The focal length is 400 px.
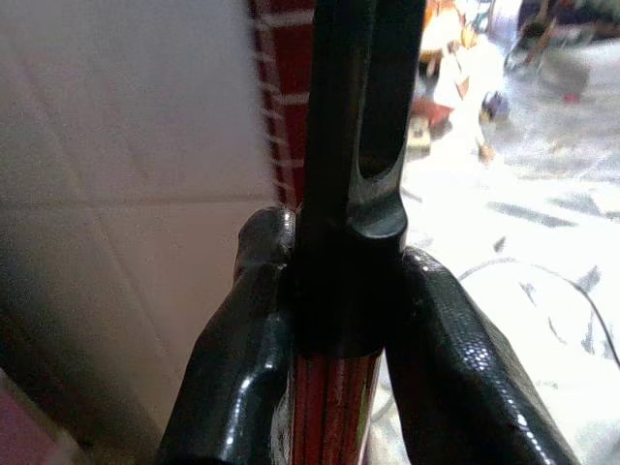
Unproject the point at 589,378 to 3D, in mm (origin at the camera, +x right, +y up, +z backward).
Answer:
(616, -326, -872)

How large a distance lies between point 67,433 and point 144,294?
16.1 centimetres

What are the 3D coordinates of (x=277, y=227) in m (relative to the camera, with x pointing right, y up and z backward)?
(-0.008, 0.001, -0.092)

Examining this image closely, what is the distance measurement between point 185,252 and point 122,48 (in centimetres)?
17.8

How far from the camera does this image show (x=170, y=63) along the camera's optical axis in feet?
0.864

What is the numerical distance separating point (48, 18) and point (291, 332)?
0.980ft

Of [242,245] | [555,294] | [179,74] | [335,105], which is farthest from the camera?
[555,294]

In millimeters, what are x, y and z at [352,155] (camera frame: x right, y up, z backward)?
(6, 12, -63)

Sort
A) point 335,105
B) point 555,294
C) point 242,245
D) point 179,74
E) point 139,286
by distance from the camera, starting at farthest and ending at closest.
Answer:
1. point 555,294
2. point 139,286
3. point 179,74
4. point 242,245
5. point 335,105

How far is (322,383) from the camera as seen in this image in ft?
0.292

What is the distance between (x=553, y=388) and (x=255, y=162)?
89.9cm

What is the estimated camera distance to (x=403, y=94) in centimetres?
6.2

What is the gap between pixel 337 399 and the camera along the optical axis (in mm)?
92

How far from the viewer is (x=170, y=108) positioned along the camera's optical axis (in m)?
0.283

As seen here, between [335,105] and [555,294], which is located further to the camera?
[555,294]

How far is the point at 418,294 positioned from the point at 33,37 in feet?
1.046

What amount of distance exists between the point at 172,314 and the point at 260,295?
0.396 m

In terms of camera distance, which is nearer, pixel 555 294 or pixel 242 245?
pixel 242 245

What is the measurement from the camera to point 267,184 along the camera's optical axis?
31.2 cm

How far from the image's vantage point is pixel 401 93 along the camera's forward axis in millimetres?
62

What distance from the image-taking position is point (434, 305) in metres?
0.067

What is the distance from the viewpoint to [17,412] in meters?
0.348

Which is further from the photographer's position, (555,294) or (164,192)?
(555,294)
